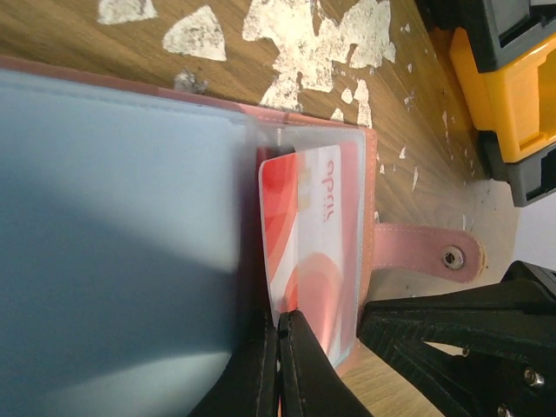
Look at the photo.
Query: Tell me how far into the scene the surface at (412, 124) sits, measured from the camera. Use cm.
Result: About 18 cm.
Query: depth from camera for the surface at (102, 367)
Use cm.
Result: About 6 cm.
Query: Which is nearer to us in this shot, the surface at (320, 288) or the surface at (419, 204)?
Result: The surface at (320, 288).
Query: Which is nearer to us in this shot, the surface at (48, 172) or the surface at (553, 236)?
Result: The surface at (48, 172).
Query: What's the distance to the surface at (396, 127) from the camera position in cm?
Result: About 17 cm.
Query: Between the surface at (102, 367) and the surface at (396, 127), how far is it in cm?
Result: About 15 cm.
